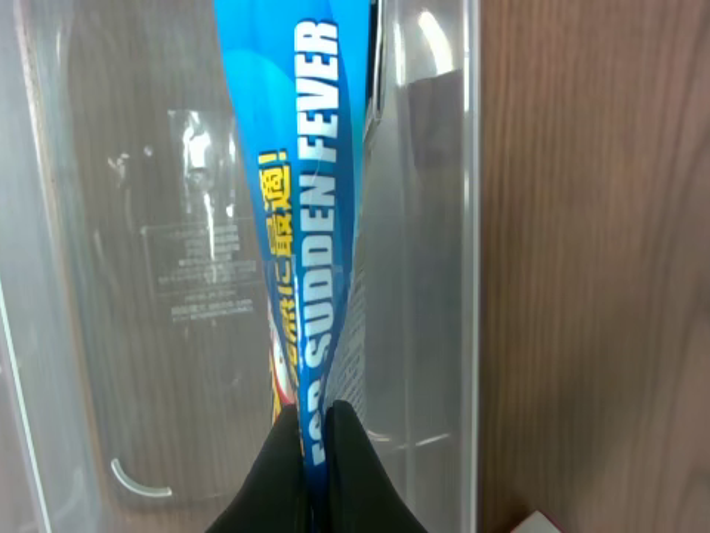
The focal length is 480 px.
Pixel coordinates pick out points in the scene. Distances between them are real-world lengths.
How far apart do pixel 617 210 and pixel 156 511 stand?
29.2 cm

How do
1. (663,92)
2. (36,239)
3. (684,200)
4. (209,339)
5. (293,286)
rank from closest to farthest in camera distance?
(293,286)
(36,239)
(209,339)
(663,92)
(684,200)

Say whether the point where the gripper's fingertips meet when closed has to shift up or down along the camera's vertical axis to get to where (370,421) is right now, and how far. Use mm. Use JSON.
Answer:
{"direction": "down", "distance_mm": 46}

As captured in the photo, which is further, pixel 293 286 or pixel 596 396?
pixel 596 396

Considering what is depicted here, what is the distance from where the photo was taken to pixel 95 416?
19.7 cm

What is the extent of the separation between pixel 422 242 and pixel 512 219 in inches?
2.15

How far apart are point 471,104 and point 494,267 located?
0.085 meters

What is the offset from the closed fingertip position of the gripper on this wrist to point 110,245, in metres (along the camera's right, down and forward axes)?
(-0.092, -0.043, 0.093)

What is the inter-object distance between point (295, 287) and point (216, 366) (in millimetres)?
156

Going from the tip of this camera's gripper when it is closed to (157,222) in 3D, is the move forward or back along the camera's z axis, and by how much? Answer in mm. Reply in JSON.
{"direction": "forward", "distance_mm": 99}

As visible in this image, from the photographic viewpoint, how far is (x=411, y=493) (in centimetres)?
26.9

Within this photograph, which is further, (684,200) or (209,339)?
(684,200)

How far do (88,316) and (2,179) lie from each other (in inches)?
2.41

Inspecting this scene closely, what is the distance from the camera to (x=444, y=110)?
9.26 inches

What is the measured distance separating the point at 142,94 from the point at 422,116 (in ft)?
0.412

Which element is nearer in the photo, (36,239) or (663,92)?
(36,239)

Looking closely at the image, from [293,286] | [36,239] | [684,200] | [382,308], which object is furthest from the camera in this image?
[684,200]

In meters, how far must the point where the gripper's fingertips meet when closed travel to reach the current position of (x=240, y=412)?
0.139

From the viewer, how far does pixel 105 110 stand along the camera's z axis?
7.05 inches

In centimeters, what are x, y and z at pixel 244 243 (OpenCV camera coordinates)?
(-4.9, -1.0, 20.9)

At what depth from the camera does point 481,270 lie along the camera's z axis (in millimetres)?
260

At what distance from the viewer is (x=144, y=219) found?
191mm

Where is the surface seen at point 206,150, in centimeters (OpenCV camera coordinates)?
(-6.2, -4.9, 19.6)

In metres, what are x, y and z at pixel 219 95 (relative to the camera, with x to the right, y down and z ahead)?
(-0.056, -0.071, 0.194)

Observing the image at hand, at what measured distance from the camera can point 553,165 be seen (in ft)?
0.869

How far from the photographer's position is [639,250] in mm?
300

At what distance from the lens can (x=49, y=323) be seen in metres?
0.184
